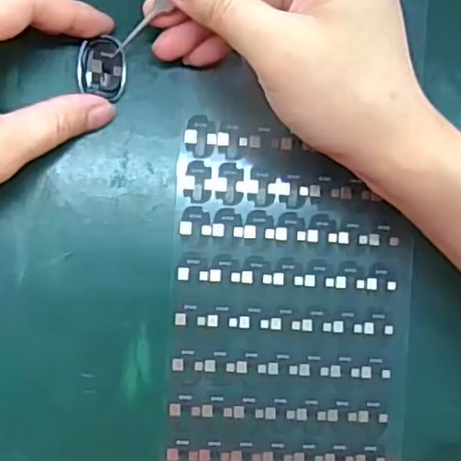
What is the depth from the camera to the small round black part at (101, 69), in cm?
28.6
